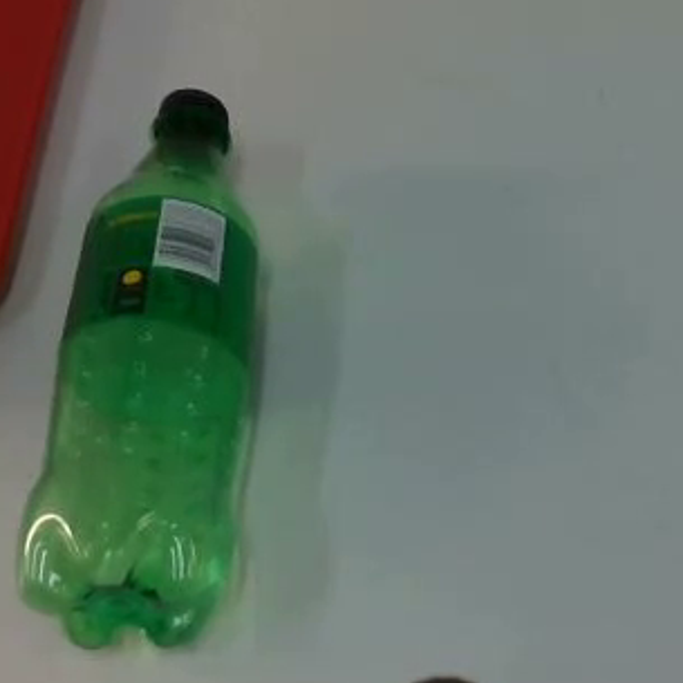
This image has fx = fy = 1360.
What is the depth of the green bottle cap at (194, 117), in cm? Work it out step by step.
True size ≈ 2.7 cm
Edge pixels: (160, 111), (228, 123)
Size in pixels = √((228 - 160)² + (123 - 111)²) = 69 px
Distance from the camera = focal length · true size / size in pixels = 1360 · 2.7 / 69 = 53.2 cm
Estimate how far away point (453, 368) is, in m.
0.516
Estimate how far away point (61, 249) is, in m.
0.566
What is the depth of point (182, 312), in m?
0.465
